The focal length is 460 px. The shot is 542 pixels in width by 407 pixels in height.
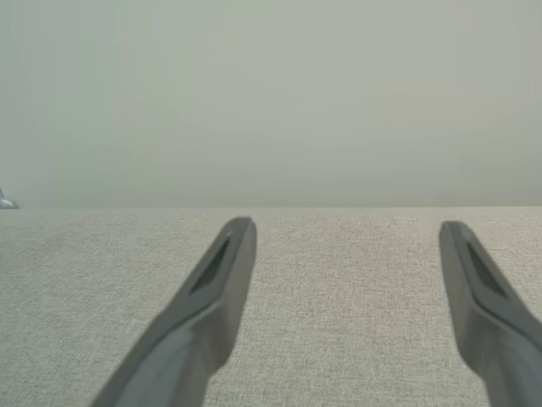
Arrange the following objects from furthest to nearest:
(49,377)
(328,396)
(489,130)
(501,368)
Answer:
1. (489,130)
2. (49,377)
3. (328,396)
4. (501,368)

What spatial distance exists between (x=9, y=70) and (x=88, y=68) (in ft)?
0.468

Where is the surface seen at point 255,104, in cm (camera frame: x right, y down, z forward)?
(-2.1, -14.3, 67.0)

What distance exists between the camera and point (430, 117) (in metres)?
0.607

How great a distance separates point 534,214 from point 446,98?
22.6 centimetres

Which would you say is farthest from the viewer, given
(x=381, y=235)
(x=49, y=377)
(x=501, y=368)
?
(x=381, y=235)

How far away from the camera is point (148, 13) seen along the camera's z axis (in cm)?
64.6

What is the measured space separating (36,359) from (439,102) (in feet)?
1.716

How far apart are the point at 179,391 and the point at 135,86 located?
27.33 inches

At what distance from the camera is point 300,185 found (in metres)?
0.716

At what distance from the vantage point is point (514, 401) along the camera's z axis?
0.066 m

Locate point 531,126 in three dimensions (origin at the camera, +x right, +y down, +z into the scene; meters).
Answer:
(0.348, -0.103, 0.576)

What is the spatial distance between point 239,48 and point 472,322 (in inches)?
23.89

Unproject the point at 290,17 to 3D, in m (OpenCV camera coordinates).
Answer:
(0.026, -0.242, 0.594)

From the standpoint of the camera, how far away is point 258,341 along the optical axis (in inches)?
12.31

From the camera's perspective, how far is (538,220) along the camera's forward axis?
0.413 meters

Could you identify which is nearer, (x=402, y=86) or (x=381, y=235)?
(x=381, y=235)

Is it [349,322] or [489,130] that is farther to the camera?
[489,130]

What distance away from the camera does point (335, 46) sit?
596 millimetres

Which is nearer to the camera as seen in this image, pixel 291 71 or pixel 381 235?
pixel 381 235

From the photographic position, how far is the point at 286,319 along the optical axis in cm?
32.7

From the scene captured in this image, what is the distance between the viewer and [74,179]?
0.836 m

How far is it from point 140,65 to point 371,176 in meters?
0.375
